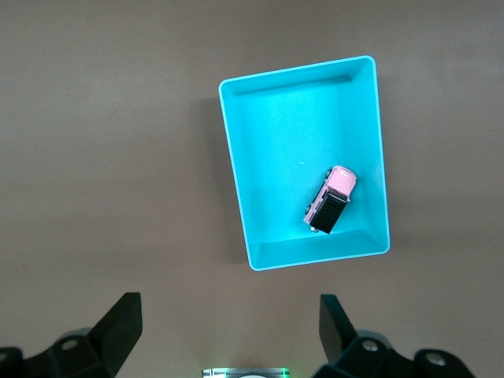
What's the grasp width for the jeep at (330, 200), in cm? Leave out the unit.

5.5

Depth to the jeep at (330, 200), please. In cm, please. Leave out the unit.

55.4

